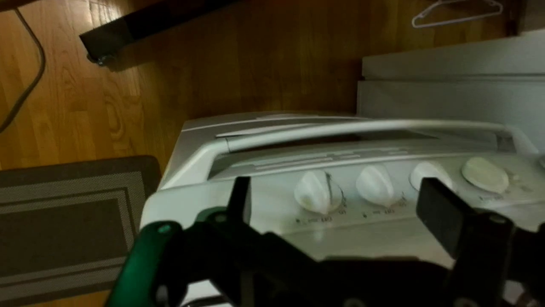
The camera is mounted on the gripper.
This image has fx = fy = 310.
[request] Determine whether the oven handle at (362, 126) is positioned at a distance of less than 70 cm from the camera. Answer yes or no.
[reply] Yes
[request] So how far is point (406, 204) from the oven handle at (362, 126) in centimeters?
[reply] 13.1
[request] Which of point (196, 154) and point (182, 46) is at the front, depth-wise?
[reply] point (196, 154)
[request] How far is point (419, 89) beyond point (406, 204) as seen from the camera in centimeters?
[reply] 46.6
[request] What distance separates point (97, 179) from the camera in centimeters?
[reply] 107.5
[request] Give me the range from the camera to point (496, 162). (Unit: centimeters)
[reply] 39.9
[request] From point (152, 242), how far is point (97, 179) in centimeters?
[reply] 113.0
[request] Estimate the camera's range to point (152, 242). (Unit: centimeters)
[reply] 10.0
